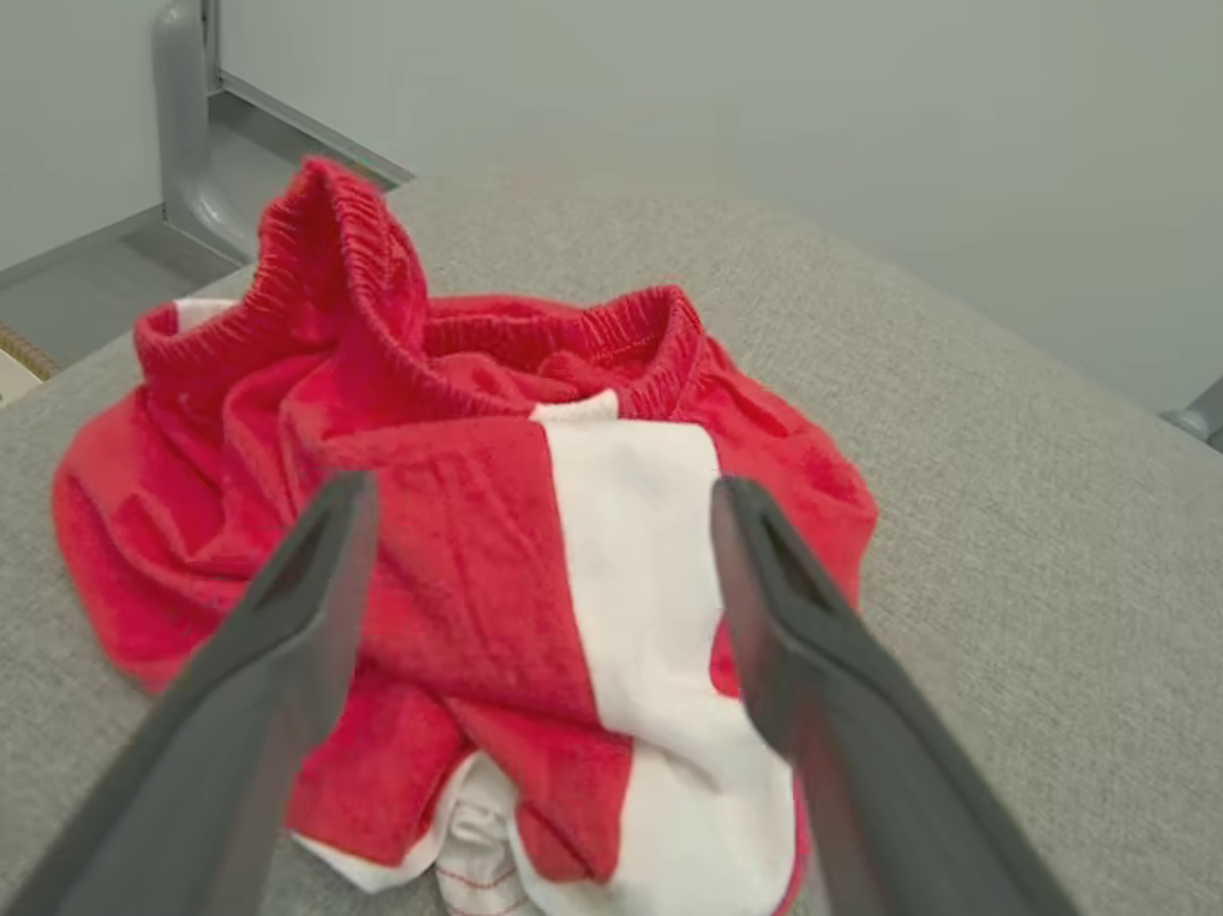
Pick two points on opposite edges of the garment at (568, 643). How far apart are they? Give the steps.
True size ~ 16.9 cm
Endpoints: (222, 304), (798, 868)
Apparent size = sqrt((798 - 222)**2 + (868 - 304)**2) = 806 px
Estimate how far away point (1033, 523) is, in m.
0.276
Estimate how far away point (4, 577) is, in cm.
19.4
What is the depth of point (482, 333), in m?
0.232
